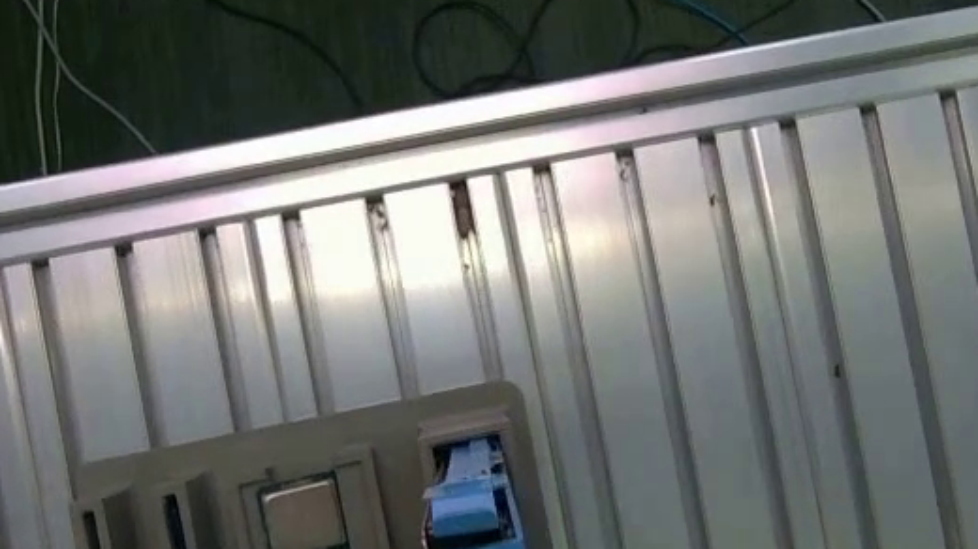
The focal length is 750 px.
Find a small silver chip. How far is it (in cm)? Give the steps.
Pixel: (301, 516)
Opposite edges: (265, 528), (339, 514)
Size in pixels = √((339 − 265)² + (528 − 514)²) = 75 px
Actual size ≈ 3.2 cm
Distance from the camera = focal length × actual size ÷ size in pixels = 750 × 3.2 ÷ 75 = 32.0 cm
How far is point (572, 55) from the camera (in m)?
1.20
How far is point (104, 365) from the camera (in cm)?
34.7
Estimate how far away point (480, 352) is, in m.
0.35
